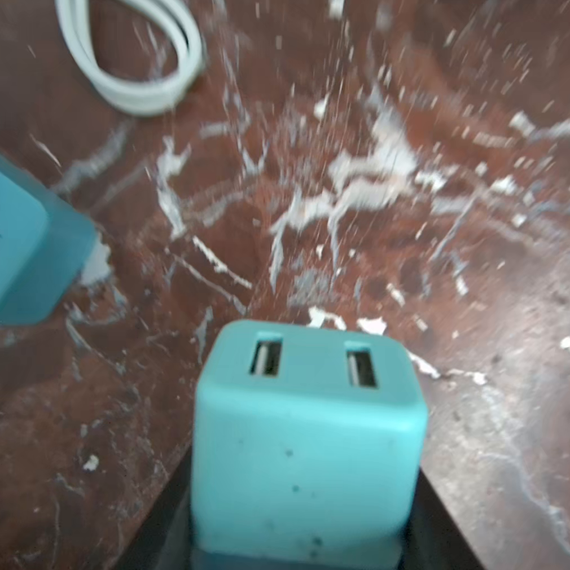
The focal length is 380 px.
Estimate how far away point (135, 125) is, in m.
0.17
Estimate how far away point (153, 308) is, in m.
0.16
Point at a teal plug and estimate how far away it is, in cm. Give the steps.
Location: (312, 408)
Endpoints: (193, 453), (418, 465)
Size in pixels = sqrt((418 - 193)**2 + (465 - 453)**2) = 225 px
Actual size ~ 3.8 cm
Distance from the camera = focal length * actual size / size in pixels = 380 * 3.8 / 225 = 6.4 cm
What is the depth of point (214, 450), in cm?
6.4
